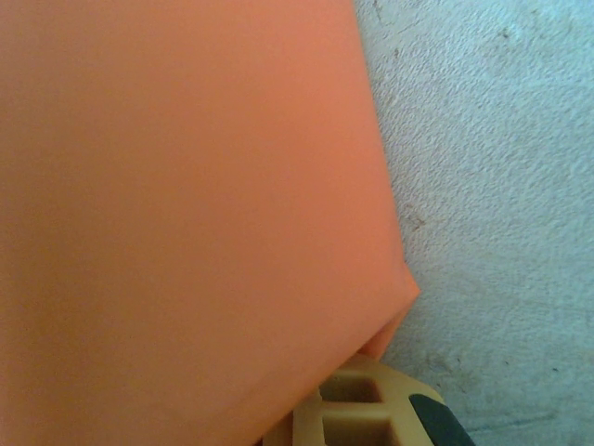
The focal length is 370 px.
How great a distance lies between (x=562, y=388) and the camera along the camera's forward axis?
0.064 meters

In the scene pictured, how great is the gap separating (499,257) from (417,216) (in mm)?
17

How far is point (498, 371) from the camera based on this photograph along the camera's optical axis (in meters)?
0.070

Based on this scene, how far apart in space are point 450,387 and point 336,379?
0.024 m

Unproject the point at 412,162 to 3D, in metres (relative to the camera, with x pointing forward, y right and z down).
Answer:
(0.073, 0.024, -0.012)

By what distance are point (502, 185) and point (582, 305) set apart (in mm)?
24

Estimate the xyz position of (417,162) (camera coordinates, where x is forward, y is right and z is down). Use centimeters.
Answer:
(7.3, 2.4, -1.2)

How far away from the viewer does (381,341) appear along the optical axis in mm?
78

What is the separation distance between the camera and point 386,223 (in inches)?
2.82

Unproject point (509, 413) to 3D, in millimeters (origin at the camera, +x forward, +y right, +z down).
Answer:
(70, 41, 37)

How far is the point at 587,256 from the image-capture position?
0.060 metres

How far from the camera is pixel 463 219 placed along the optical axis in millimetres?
69

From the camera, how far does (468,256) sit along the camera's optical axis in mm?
70

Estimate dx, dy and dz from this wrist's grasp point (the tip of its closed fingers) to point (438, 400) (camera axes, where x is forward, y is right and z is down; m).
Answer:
(-0.031, 0.024, -0.003)

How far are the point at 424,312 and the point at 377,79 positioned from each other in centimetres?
4.9

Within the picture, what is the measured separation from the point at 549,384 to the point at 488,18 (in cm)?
6.6

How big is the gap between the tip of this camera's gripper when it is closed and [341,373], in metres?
0.024

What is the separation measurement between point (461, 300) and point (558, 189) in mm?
26

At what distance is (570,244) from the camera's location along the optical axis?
0.061 meters

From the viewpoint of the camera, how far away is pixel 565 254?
0.061m
